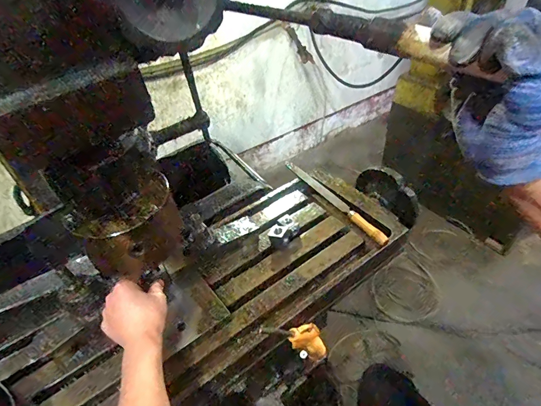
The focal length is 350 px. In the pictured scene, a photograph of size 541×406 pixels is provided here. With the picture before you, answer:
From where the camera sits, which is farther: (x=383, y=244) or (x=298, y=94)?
(x=298, y=94)

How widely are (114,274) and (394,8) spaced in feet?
6.782

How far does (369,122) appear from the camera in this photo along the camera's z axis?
7.862ft

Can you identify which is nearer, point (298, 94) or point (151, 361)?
point (151, 361)

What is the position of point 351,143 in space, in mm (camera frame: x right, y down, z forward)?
(558, -407, 2414)

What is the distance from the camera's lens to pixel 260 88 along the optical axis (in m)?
1.848

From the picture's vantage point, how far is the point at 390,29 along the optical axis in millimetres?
1914

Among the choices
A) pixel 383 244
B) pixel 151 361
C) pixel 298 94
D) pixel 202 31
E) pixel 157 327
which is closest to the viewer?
pixel 202 31

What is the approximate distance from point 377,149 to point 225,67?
126.4cm

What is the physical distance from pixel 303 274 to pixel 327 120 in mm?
1847

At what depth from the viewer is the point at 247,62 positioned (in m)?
1.725

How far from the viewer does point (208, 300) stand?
0.518m

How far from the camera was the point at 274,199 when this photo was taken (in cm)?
70.1

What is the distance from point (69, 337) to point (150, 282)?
0.471 ft

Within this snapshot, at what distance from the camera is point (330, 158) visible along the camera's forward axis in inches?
94.83

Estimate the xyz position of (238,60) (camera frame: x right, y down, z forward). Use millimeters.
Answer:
(-155, -685, 1696)

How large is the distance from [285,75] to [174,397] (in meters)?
1.667

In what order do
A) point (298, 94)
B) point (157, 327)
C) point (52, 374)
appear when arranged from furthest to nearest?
point (298, 94) → point (52, 374) → point (157, 327)

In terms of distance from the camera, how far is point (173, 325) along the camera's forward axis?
492mm

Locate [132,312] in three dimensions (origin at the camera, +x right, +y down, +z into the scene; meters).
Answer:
(-0.167, 0.133, 0.425)

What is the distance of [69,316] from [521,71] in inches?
24.10

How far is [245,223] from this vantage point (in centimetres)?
60.0

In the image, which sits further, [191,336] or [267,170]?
[267,170]
